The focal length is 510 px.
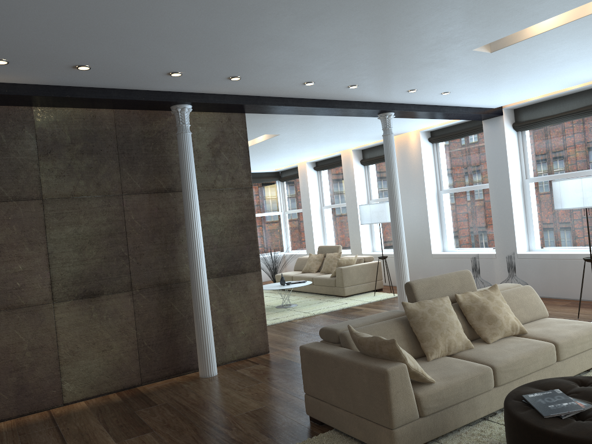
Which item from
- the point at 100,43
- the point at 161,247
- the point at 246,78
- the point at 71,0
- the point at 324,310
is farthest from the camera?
the point at 324,310

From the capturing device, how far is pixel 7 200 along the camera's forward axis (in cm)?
478

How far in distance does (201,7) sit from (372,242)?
8.76m

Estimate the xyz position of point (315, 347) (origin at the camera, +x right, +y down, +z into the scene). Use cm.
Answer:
(15, 94, 385)

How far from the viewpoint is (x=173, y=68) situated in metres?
4.52

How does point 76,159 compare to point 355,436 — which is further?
point 76,159

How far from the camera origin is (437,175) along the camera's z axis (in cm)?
982

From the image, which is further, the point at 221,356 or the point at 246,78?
the point at 221,356

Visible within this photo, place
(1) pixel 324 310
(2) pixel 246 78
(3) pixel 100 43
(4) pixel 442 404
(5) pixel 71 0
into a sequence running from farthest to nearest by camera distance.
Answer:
(1) pixel 324 310 > (2) pixel 246 78 > (3) pixel 100 43 > (4) pixel 442 404 > (5) pixel 71 0

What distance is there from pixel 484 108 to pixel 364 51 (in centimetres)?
405

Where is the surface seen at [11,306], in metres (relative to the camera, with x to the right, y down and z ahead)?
(-2.64, 0.78, 4.75)

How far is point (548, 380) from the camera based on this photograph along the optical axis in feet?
10.8

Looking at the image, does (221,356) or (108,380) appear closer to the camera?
(108,380)

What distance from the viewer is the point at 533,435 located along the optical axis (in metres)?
2.68

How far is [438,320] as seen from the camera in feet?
13.2

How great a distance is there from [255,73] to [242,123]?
129 centimetres

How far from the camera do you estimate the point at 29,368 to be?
4.80 metres

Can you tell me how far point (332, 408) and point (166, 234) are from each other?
2.81m

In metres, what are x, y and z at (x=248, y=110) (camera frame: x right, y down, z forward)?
(-0.56, -1.30, 5.98)

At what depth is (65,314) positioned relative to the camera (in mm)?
4996

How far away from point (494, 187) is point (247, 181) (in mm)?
4463

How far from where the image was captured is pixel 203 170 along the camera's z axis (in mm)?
5841

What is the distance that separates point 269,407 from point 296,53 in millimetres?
3045
